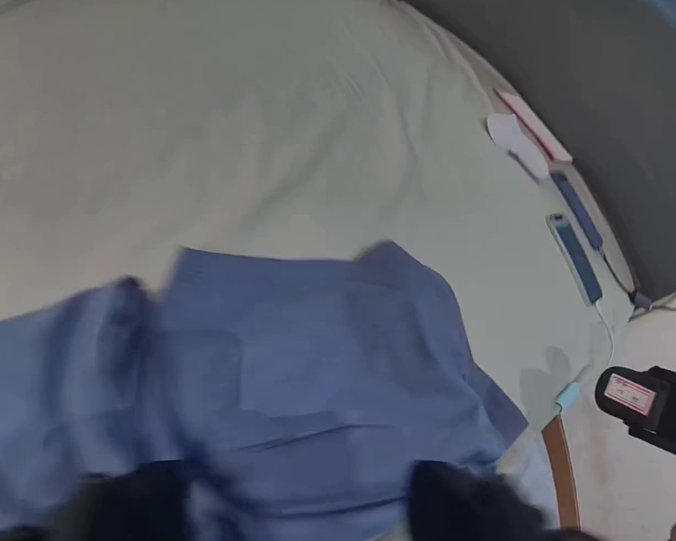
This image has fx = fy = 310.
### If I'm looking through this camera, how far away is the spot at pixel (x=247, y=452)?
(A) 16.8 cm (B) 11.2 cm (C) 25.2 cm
A

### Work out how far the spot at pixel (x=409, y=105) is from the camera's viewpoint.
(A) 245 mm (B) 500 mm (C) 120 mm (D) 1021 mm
B

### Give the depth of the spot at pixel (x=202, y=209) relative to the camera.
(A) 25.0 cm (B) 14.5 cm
A

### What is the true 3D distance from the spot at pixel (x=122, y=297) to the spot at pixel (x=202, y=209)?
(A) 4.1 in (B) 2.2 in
A

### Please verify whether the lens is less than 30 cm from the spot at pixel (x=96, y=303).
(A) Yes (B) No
A

